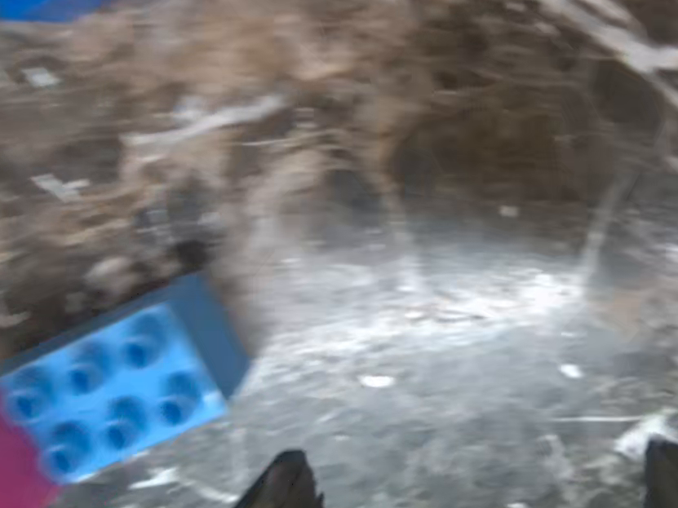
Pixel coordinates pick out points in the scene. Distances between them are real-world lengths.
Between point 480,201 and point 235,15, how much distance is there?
7.7 centimetres

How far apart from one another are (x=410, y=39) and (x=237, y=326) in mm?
91

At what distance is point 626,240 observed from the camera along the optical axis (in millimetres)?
139

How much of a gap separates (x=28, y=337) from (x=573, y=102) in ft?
0.544

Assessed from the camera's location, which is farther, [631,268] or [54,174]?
[54,174]

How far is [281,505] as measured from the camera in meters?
0.091

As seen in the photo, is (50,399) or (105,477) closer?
(50,399)

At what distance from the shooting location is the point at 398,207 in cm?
15.1

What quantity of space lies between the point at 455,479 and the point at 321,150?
4.02 inches

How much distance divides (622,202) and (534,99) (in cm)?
3.6

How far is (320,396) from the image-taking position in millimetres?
176

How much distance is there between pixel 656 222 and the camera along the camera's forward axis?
0.135m

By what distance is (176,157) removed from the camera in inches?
6.30

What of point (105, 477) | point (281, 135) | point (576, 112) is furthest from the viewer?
point (105, 477)

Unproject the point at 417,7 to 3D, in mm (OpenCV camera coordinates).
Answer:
(19, -58, 131)

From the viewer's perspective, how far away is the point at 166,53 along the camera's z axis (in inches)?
5.92

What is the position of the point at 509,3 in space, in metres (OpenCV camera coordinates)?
(0.042, -0.058, 0.125)

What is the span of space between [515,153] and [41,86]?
0.124 metres

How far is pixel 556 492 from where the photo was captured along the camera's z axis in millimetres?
171

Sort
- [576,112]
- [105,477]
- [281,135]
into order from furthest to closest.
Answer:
[105,477], [281,135], [576,112]

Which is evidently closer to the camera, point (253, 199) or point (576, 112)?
point (576, 112)

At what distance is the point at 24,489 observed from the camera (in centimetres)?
16.6

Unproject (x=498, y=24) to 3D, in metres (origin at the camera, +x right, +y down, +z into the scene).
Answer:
(0.040, -0.054, 0.128)
